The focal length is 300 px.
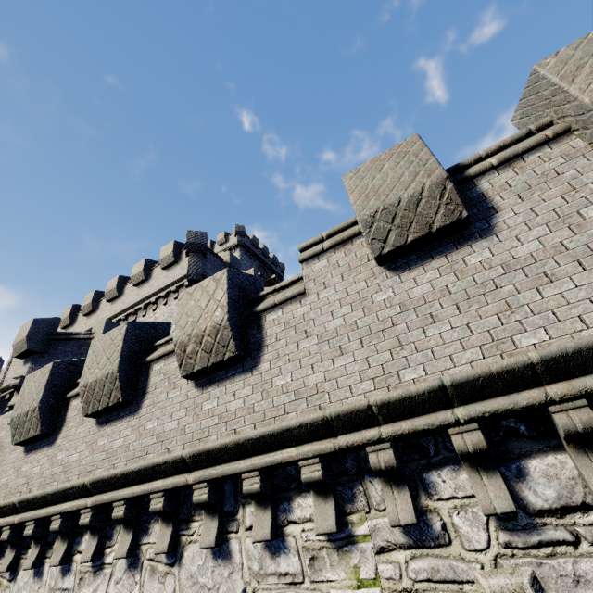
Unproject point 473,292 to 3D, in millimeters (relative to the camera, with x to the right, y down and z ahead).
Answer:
(2261, -53, 3777)

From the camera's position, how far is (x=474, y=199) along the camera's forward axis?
433 cm

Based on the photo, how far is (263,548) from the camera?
4215 millimetres

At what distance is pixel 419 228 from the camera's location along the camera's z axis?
166 inches

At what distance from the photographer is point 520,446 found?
3303 millimetres

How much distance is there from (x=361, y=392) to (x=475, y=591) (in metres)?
2.17

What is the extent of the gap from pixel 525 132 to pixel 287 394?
5.30m

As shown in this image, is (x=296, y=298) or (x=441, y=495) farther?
(x=296, y=298)

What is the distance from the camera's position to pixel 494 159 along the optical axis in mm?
4348

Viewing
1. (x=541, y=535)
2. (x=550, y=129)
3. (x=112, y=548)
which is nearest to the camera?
(x=541, y=535)

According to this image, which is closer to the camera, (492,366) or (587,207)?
(492,366)

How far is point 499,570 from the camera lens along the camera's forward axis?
297 cm

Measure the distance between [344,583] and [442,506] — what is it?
153 cm

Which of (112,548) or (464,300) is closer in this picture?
(464,300)

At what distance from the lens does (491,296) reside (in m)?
3.65

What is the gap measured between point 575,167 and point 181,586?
819 centimetres

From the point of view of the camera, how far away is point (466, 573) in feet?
10.1

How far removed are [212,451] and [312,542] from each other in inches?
75.4

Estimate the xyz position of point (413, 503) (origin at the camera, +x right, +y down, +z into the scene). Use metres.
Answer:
(1.38, 2.43, 3.48)

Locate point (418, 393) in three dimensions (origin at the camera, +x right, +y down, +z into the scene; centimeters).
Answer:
(146, 116, 356)

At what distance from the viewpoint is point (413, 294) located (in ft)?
13.7

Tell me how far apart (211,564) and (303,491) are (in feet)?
6.13

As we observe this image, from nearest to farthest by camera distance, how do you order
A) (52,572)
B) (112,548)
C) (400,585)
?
(400,585)
(112,548)
(52,572)
